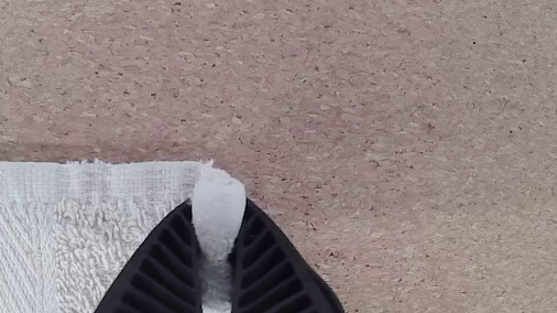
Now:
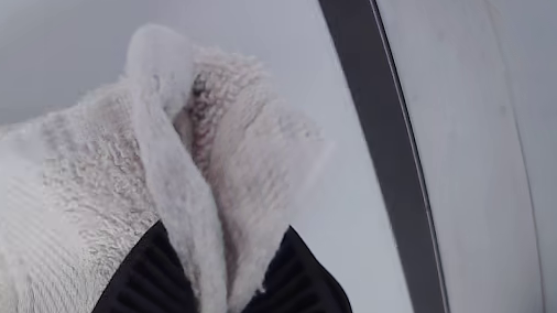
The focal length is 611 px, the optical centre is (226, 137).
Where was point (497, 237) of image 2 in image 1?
out of view
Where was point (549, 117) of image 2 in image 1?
out of view
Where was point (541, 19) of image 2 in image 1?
out of view
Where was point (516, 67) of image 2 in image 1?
out of view
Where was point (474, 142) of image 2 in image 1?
out of view
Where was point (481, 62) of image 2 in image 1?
out of view
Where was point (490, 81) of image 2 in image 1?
out of view
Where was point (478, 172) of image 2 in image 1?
out of view
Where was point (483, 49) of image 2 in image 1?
out of view
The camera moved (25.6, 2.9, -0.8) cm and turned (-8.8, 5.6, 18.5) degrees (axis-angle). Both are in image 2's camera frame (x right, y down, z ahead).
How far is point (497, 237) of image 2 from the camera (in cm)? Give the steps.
In image 1: out of view, so can't triangulate
Depth by eye ≈ 54.7 cm
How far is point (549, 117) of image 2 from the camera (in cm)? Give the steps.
In image 1: out of view, so can't triangulate
Depth by eye ≈ 50.9 cm
